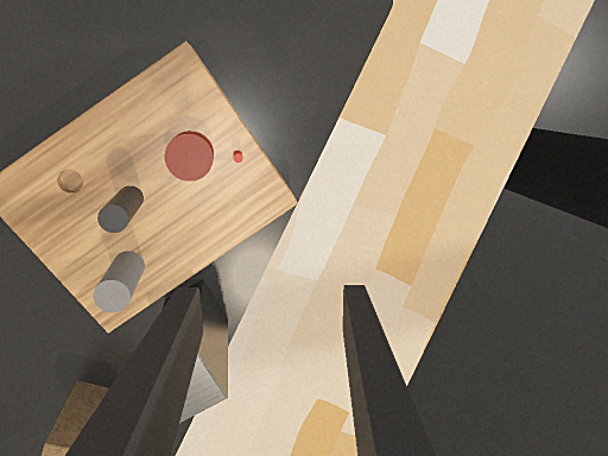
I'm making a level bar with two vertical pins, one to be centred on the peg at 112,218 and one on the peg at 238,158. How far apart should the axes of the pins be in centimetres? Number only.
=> 6
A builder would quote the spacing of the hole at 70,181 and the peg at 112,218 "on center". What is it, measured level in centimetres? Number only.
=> 3
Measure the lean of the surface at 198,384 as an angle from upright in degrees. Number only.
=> 90
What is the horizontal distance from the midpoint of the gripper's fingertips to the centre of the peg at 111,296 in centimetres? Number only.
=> 8
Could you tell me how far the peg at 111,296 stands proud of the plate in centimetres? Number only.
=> 4
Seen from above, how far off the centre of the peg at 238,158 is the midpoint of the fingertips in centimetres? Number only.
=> 3
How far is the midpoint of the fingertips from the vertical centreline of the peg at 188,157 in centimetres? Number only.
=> 5
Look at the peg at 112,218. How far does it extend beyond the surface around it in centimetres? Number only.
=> 5
